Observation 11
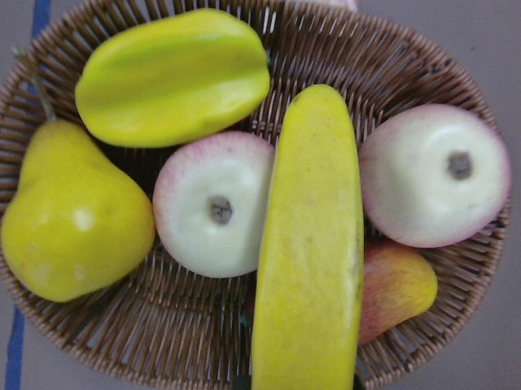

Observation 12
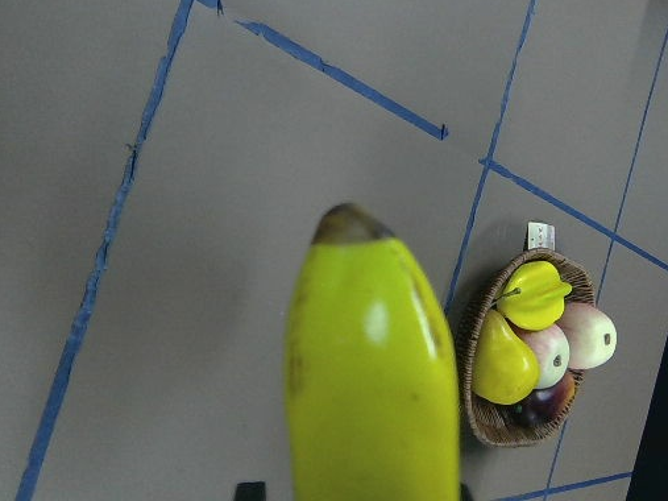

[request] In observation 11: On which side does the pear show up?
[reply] left
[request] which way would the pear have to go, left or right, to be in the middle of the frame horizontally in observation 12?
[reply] left
